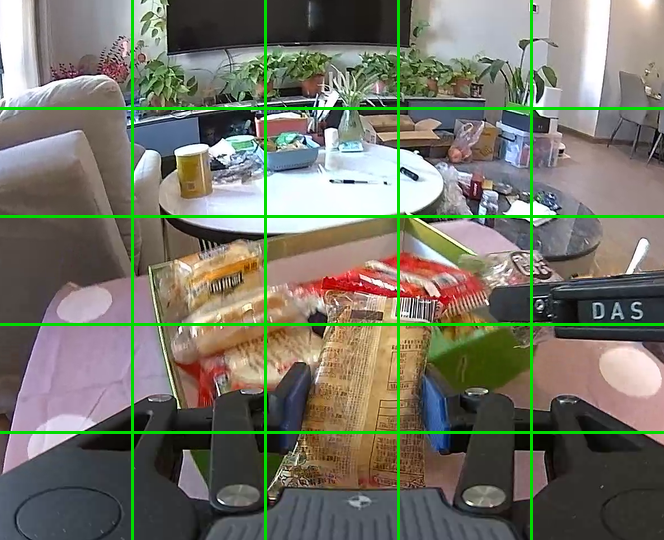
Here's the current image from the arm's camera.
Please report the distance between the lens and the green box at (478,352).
Around 27.3 cm.
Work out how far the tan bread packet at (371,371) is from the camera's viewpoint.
Around 13.4 cm.
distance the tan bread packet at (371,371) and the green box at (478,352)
Around 16.6 cm.
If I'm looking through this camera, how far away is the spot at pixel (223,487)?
Around 6.3 cm.
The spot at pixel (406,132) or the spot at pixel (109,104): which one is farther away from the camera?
The spot at pixel (406,132).
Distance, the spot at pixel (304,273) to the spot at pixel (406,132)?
Around 215.2 cm.
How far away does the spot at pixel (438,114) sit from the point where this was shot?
Around 265.7 cm.
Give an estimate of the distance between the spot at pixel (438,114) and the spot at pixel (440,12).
Around 80.2 cm.
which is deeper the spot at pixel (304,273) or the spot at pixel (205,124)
The spot at pixel (205,124).
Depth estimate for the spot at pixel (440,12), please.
Around 253.1 cm.
